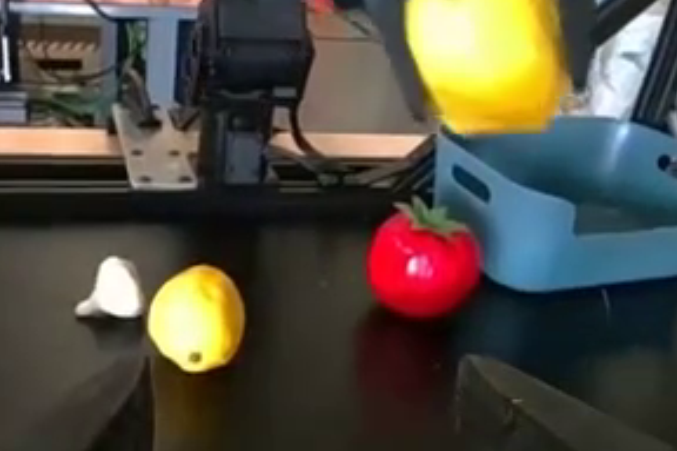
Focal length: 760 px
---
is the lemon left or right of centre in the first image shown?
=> left
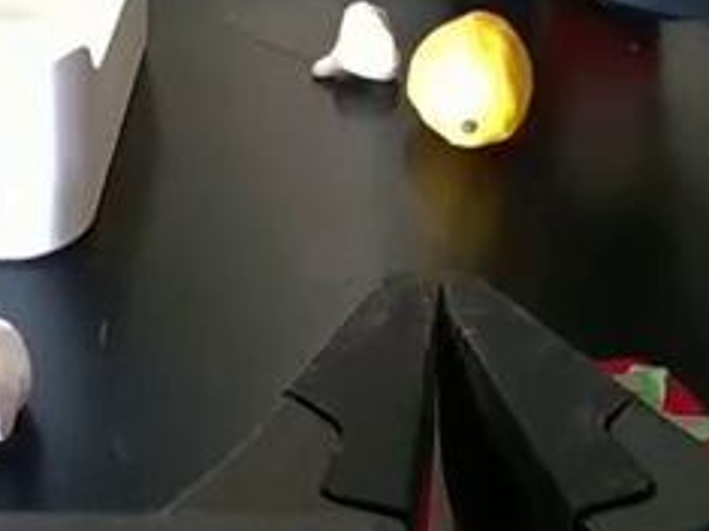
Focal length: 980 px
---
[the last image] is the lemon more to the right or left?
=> right
